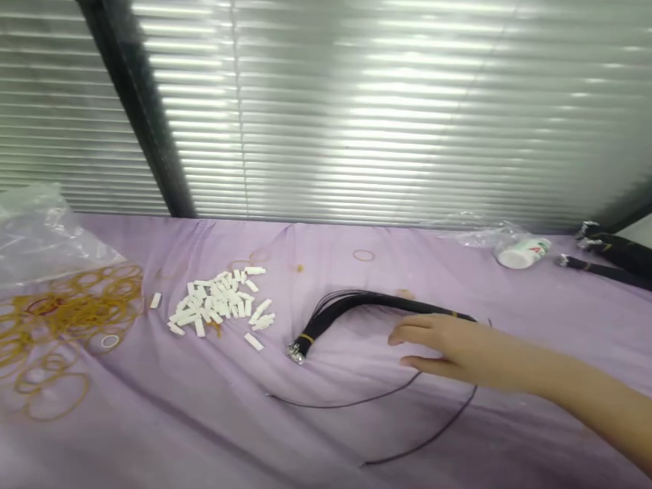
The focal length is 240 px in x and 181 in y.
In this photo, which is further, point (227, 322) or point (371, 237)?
point (371, 237)

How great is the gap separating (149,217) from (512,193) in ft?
2.747

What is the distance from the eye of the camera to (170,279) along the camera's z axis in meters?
0.373

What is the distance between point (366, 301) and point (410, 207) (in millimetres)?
354

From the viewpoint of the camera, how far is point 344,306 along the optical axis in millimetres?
355

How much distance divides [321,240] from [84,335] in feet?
1.448

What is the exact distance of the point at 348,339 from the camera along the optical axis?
0.344 m

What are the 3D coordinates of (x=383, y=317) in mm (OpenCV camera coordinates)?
(84, 148, 382)

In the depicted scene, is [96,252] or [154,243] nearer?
[96,252]

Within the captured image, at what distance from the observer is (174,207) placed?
50.9 cm

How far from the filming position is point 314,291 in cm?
41.0

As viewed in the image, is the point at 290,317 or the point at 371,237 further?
the point at 371,237

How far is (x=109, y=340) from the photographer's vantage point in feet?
0.911

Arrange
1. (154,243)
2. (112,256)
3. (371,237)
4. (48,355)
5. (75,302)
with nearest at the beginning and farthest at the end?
(48,355)
(75,302)
(112,256)
(154,243)
(371,237)

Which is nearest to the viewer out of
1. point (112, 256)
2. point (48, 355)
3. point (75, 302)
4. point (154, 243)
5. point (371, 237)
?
point (48, 355)

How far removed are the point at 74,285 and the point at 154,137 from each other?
1.204 feet

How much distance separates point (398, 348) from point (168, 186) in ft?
1.858

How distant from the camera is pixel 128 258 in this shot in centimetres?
39.9

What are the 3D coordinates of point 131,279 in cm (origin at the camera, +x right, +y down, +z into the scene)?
(-33.2, 8.0, 36.2)

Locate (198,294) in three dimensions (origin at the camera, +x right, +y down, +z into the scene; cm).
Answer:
(-20.5, 10.6, 35.6)

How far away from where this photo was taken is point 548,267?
0.571 metres

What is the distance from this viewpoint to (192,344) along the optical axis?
29.3 cm

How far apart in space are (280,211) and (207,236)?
190 millimetres
